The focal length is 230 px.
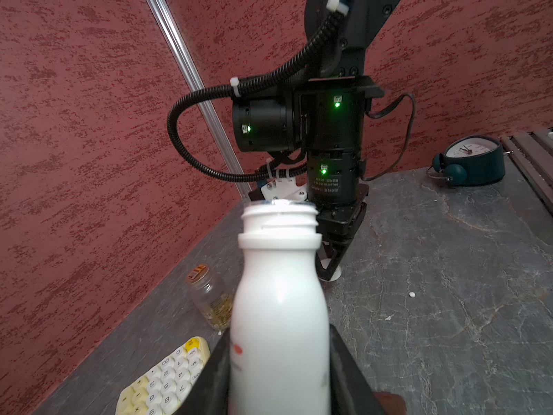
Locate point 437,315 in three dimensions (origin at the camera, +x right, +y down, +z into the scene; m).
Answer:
(0.182, 0.114, 0.261)

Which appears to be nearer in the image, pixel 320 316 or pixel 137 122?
pixel 320 316

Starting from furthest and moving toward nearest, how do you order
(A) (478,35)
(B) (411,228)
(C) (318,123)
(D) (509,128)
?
(D) (509,128)
(A) (478,35)
(B) (411,228)
(C) (318,123)

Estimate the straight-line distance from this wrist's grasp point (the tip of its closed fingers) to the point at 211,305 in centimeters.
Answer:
28.6

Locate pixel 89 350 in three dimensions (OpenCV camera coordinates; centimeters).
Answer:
(-37.9, 27.0, 47.8)

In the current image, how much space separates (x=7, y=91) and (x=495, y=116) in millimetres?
937

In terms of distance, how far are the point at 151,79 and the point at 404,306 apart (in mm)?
751

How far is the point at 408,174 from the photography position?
53.3 cm

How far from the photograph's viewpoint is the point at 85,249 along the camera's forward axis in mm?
487

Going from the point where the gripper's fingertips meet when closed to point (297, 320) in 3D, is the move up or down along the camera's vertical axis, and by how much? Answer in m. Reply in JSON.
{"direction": "up", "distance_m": 0.020}

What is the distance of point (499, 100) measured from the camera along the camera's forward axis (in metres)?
0.470

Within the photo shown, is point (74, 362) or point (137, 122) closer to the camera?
point (74, 362)

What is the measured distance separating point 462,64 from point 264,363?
2.082 ft

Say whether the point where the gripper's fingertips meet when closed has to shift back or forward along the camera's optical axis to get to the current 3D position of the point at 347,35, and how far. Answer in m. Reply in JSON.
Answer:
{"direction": "forward", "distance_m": 0.076}

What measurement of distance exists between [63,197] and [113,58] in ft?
1.087

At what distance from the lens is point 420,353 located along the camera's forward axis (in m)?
0.237

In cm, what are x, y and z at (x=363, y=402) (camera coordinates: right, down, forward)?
(2.3, 4.8, 6.2)

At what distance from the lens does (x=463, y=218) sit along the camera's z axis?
1.185 ft

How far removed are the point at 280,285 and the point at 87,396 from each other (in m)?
0.492

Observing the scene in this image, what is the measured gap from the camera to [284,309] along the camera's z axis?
0.069 meters

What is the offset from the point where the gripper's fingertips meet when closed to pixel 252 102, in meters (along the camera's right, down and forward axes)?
(-0.023, -0.144, 0.129)

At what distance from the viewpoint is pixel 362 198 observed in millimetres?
262

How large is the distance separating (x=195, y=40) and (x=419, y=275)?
790mm

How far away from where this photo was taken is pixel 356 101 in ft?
0.669

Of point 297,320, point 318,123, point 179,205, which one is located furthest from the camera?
point 179,205

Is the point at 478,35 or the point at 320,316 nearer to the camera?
the point at 320,316

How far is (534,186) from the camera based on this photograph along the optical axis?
36.2 cm
